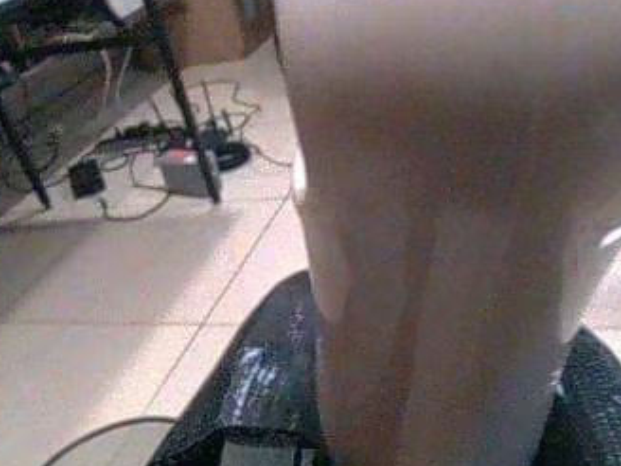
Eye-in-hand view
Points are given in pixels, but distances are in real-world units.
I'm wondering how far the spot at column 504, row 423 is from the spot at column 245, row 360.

2.7 cm

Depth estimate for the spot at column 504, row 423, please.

5.9 cm

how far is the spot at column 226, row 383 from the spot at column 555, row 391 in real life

3.0 cm

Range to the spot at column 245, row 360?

7.5 cm

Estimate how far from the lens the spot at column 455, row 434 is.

6.0 cm

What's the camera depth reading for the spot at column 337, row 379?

6.4 cm

